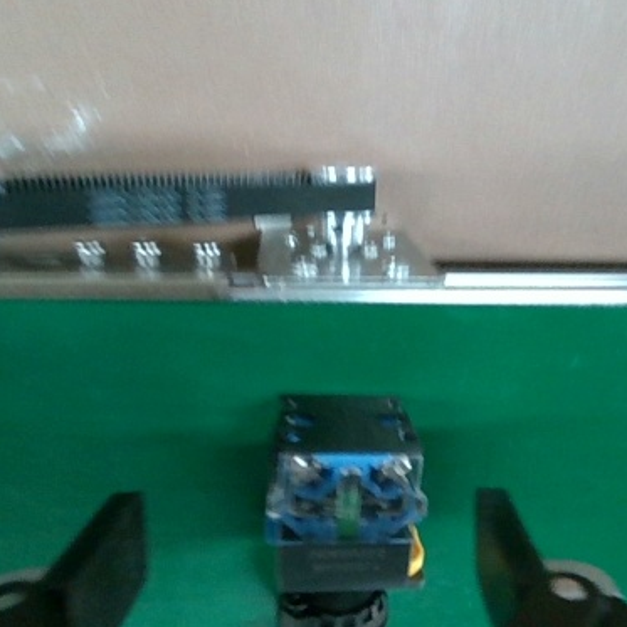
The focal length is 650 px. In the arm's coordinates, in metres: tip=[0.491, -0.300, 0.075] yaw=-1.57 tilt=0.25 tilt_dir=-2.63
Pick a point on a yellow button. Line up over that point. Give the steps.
Yellow button: at (343, 501)
Going straight down, the gripper lands at: (312, 512)
Gap right in the picture: about 0.008 m
Gap up in the picture: about 0.007 m
Picture right, in the arm's axes = (cos(yaw), sin(yaw)) = (cos(-1.57), sin(-1.57)) = (0.001, -1.000)
Picture up, in the arm's axes = (-sin(yaw), cos(yaw)) = (1.000, 0.001)
Move = gap right * picture right + gap up * picture up = 0.008 * (0.001, -1.000) + 0.007 * (1.000, 0.001) = (0.007, -0.008) m
Goal = tip + move = (0.491, -0.300) + (0.007, -0.008) = (0.498, -0.308) m
Length of the move = sqrt(0.007^2 + (-0.008)^2) = 0.011 m
Already lined up (within 0.02 m)? 0.011 < 0.02, so yes
